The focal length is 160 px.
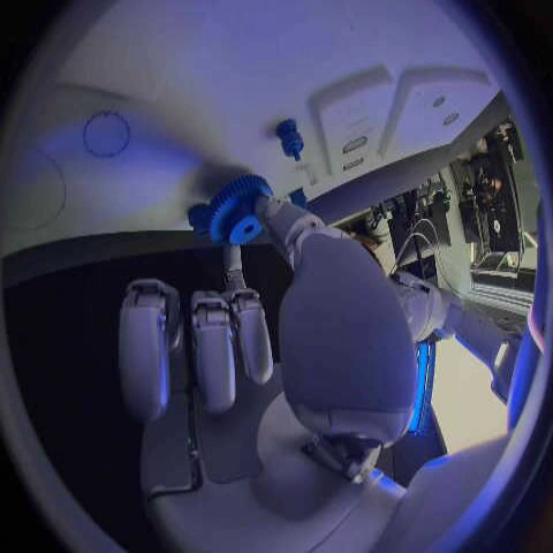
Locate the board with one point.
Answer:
(150, 104)

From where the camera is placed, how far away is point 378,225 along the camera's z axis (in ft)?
4.221

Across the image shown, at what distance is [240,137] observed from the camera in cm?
8.2

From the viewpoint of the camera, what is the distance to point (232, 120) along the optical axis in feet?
0.223

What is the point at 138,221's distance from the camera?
105 mm

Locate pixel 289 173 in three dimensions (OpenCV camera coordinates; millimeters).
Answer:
(17, -84, 146)

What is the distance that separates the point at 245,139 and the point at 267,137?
0.61 inches

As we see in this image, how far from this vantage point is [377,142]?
114 millimetres

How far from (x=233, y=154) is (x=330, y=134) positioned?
7.2 centimetres

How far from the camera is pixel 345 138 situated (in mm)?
101

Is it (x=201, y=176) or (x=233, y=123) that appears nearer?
(x=233, y=123)

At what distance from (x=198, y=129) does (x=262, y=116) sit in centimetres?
3.6

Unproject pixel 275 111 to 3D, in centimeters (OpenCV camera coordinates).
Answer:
(0.2, -7.7, 7.1)

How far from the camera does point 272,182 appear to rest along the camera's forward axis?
0.153 meters

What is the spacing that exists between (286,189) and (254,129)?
0.342 ft

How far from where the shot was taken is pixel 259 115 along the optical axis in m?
0.071

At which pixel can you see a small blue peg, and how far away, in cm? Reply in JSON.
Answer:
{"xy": [289, 138], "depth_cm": 8.4}

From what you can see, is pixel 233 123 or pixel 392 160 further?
pixel 392 160

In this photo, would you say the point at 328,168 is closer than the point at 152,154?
No
